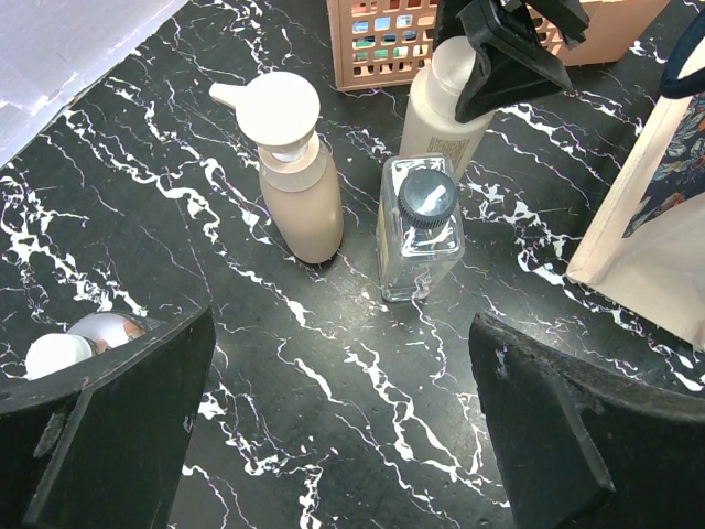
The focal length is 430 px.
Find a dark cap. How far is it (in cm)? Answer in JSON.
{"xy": [426, 192], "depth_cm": 25.8}
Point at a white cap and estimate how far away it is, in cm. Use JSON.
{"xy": [52, 353], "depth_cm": 25.5}
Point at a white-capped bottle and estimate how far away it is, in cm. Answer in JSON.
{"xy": [432, 129], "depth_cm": 33.4}
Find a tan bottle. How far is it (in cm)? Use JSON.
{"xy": [278, 107], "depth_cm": 24.5}
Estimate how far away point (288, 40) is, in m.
0.50
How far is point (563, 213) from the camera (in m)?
0.44
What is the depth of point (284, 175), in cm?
28.5
